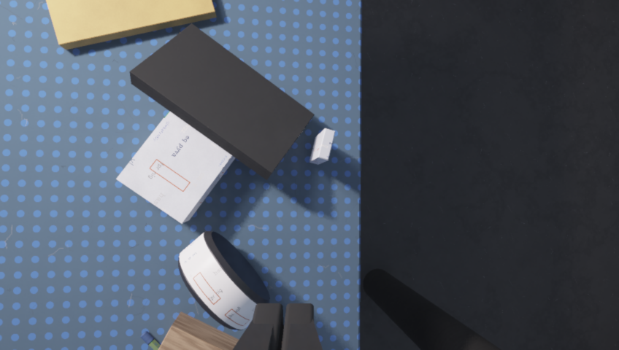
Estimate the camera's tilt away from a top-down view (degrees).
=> ~8 degrees.
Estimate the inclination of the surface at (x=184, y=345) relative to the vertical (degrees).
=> ~90 degrees.
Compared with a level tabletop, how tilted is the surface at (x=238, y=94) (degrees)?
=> ~25 degrees.
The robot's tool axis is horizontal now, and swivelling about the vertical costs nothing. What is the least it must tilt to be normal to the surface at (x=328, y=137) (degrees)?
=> ~89 degrees.
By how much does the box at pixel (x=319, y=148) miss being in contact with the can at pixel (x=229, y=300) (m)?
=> ~0.111 m.
